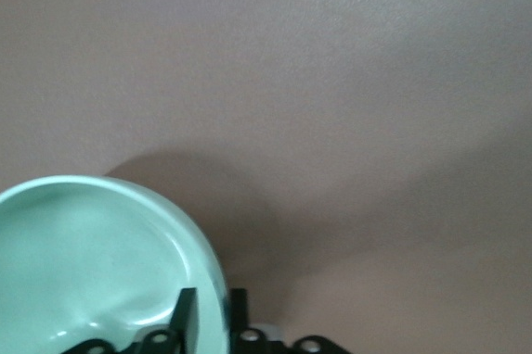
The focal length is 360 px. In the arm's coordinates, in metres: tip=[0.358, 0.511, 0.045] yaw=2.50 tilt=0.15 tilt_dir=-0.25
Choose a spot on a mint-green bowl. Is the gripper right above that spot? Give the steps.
Mint-green bowl: pixel (66, 261)
Going straight down, the gripper lands at: (228, 265)
Error right in the picture: about -0.088 m
Error up in the picture: about 0.007 m
Picture right, in the arm's axes = (cos(yaw), sin(yaw)) = (cos(2.50), sin(2.50)) = (-0.801, 0.598)
Picture up, in the arm's axes = (-sin(yaw), cos(yaw)) = (-0.598, -0.801)
Move = error right * picture right + error up * picture up = -0.088 * (-0.801, 0.598) + 0.007 * (-0.598, -0.801) = (0.066, -0.058) m
Target = tip + move = (0.358, 0.511) + (0.066, -0.058) = (0.424, 0.453) m
Length of the move = sqrt(0.066^2 + (-0.058)^2) = 0.088 m
Lined up (within 0.02 m)? 0.088 >= 0.02, so no
